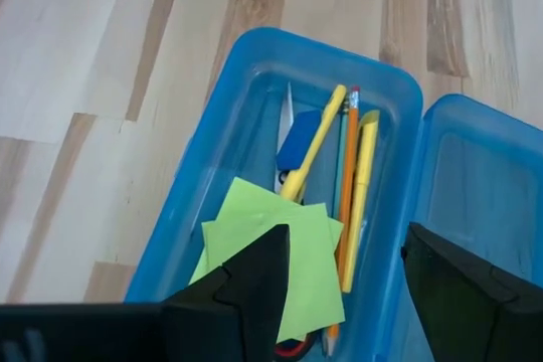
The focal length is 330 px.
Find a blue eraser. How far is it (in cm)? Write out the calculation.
Pixel: (298, 142)
Edge pixels: (287, 134), (310, 145)
Size in the image = sqrt((310 - 287)**2 + (145 - 134)**2) = 25 px
Actual size ~ 1.9 cm
Distance from the camera = focal length * actual size / size in the image = 330 * 1.9 / 25 = 25.1 cm
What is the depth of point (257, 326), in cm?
6.9
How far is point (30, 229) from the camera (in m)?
0.207
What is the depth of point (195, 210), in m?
0.222
